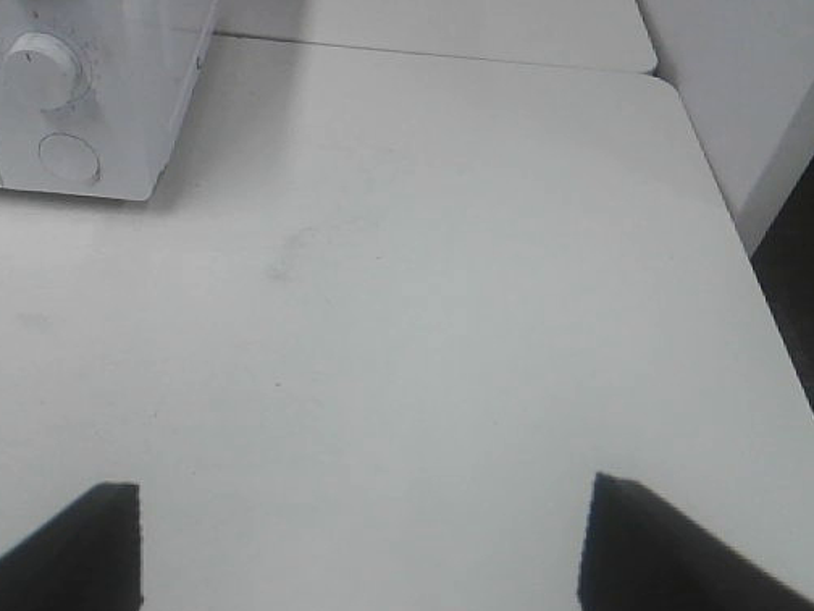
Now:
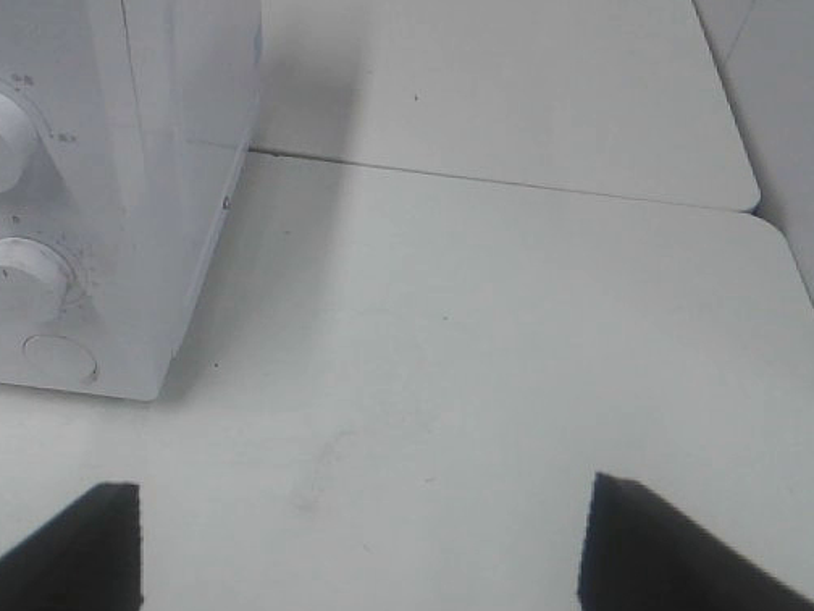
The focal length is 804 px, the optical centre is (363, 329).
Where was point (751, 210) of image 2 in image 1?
[651, 72]
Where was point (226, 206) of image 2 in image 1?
[199, 68]
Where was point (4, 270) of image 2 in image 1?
[27, 54]
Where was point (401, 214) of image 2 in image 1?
[350, 78]
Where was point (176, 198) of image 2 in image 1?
[159, 22]
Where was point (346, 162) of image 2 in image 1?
[300, 41]
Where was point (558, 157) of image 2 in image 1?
[484, 36]
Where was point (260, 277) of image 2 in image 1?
[231, 124]
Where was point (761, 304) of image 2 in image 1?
[655, 138]
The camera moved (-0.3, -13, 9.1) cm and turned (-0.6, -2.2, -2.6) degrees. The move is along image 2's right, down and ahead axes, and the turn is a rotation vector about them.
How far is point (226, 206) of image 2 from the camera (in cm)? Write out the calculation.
Match in image 1: (199, 68)
Lens distortion: small
Corrected for the turn = (199, 68) rotated by (0.6, 2.2, 2.6) degrees = (243, 54)
Disparity in y = 54 - 206 = -152 px
Pixels from centre = 54 - 329 = -275 px
Depth = (focal length * move down - pixels from centre * move ahead) / disparity = (804 * (-13) - (-275) * 9.1) / (-152) = (-10452 - (-2502.5)) / (-152) = -7949.5 / (-152) = 52.3 cm
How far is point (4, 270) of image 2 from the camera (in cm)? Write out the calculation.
Match in image 1: (27, 54)
Lens distortion: small
Corrected for the turn = (27, 54) rotated by (0.6, 2.2, 2.6) degrees = (74, 35)
Disparity in y = 35 - 270 = -235 px
Pixels from centre = 35 - 329 = -294 px
Depth = (focal length * move down - pixels from centre * move ahead) / disparity = (804 * (-13) - (-294) * 9.1) / (-235) = (-10452 - (-2675.4)) / (-235) = -7776.6 / (-235) = 33.1 cm
